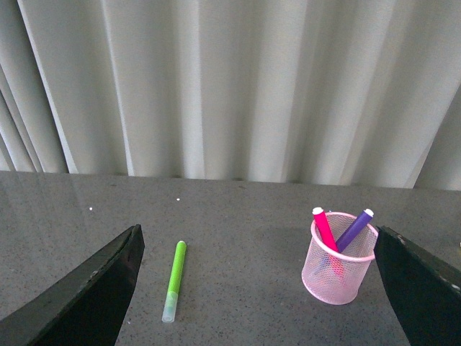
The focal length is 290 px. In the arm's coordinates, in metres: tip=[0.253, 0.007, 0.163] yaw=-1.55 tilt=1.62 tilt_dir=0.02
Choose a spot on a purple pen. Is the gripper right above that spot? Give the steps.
Purple pen: at (359, 223)
Spot straight below the gripper: below the picture
Error right in the picture ≈ 0.157 m
Error up in the picture ≈ 0.211 m
Picture right, in the arm's axes = (cos(yaw), sin(yaw)) = (cos(-1.55), sin(-1.55)) = (0.021, -1.000)
Picture up, in the arm's axes = (-sin(yaw), cos(yaw)) = (1.000, 0.021)
Move = error right × picture right + error up × picture up = 0.157 × (0.021, -1.000) + 0.211 × (1.000, 0.021) = (0.214, -0.153) m
Goal = tip + move = (0.253, 0.007) + (0.214, -0.153) = (0.467, -0.146) m
Length of the move = √(0.214² + (-0.153)²) = 0.263 m
Lined up (within 0.02 m)? 0.263 ≥ 0.02, so no
